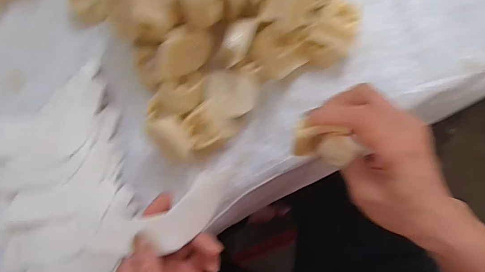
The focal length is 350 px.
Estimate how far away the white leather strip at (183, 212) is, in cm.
26.6
